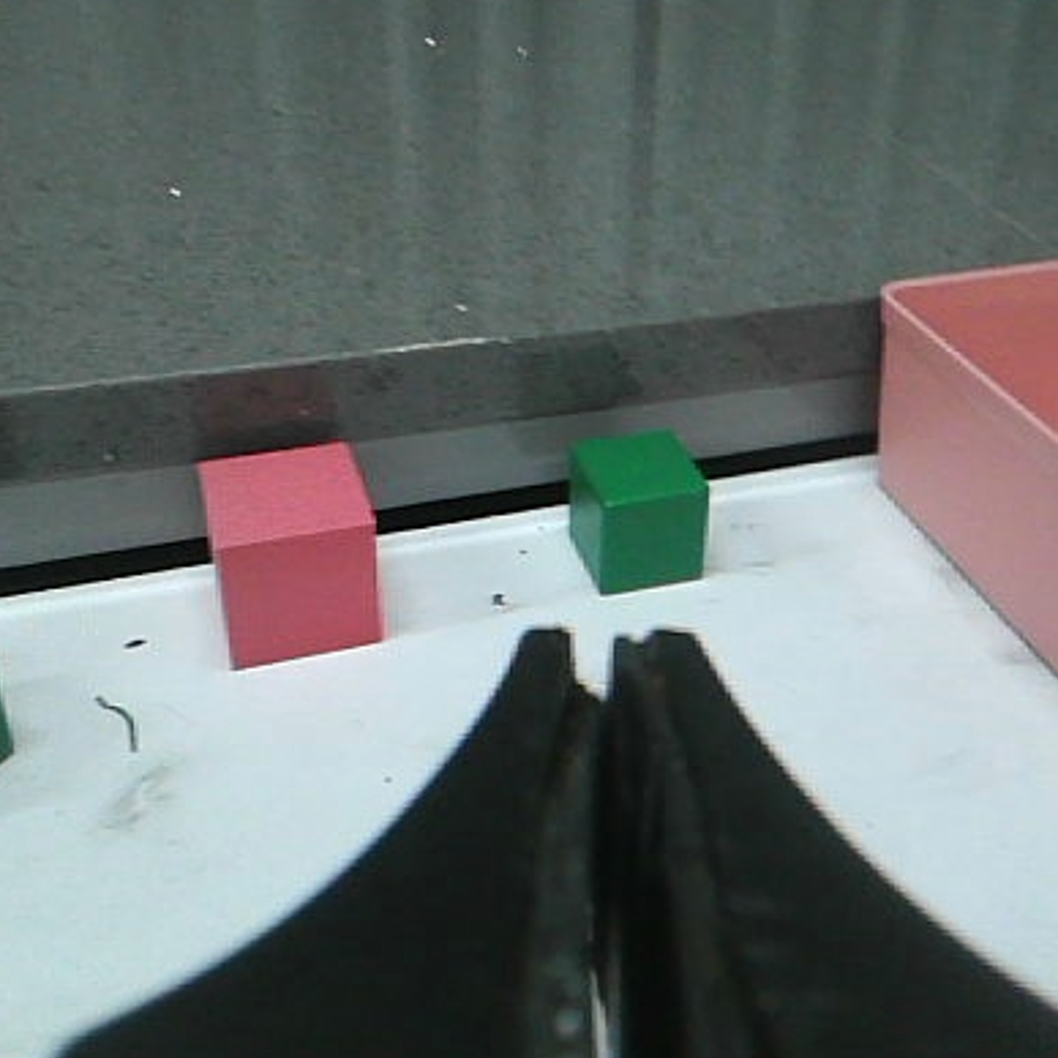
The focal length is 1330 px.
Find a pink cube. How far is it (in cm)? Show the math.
Position in the image: (290, 511)
Endpoints: (278, 451), (313, 653)
Apparent size = sqrt((313 - 278)**2 + (653 - 451)**2) = 205 px
Actual size ~ 8.2 cm
Distance = focal length * actual size / apparent size = 1330 * 8.2 / 205 = 53.2 cm
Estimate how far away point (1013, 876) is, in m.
0.457
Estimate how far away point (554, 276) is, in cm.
62.8
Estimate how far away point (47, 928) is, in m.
0.424
